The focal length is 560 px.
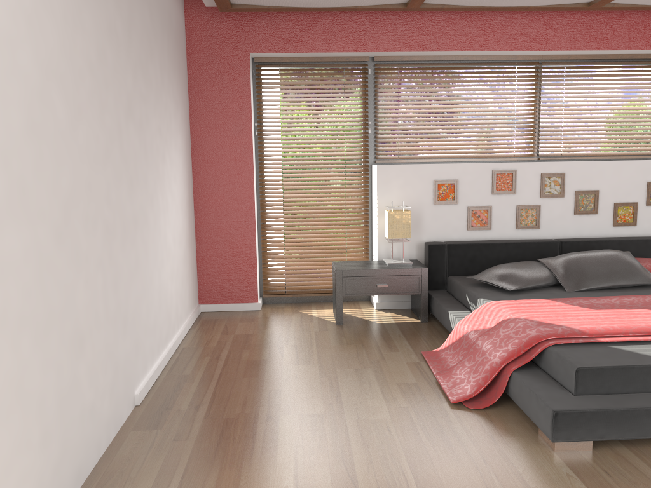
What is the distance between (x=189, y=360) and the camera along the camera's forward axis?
354cm

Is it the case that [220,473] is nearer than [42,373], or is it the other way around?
[42,373]

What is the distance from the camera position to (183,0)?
440cm

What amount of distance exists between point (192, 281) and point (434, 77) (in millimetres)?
2635

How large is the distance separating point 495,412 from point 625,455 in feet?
1.92

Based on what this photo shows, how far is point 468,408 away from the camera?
2.77m

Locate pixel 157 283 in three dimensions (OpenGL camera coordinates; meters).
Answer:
(-1.01, -0.24, -3.39)

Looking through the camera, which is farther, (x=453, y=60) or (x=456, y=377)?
(x=453, y=60)

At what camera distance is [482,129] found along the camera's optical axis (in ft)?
16.1

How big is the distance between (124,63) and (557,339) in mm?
2555

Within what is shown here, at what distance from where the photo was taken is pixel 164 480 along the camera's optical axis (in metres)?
2.18

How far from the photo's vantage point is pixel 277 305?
492 cm

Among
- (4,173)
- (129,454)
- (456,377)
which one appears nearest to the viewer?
(4,173)

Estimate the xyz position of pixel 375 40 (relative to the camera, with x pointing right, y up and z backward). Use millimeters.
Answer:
(401, 1637, -4529)

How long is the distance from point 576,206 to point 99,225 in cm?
381

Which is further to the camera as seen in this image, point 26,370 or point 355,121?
point 355,121

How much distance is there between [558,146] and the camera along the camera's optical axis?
4901 millimetres

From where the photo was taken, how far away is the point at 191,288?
4.45 metres

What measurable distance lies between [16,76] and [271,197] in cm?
314

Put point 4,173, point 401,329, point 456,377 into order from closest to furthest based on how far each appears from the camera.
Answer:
point 4,173 → point 456,377 → point 401,329

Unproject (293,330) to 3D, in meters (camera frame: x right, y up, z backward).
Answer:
(-0.24, -0.64, -4.15)

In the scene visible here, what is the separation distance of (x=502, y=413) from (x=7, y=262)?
2.21 m

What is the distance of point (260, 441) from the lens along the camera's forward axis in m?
2.48
